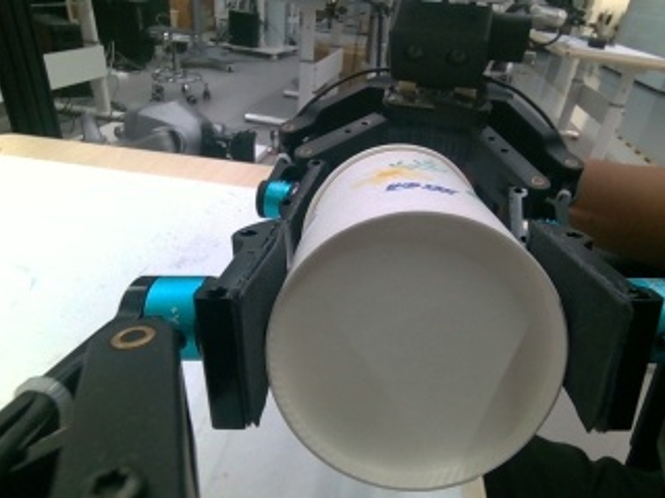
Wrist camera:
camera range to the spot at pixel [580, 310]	8 centimeters
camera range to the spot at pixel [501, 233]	7 centimeters
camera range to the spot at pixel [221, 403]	8 centimeters
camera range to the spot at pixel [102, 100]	256 centimeters
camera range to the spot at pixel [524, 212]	17 centimeters
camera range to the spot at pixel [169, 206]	47 centimeters
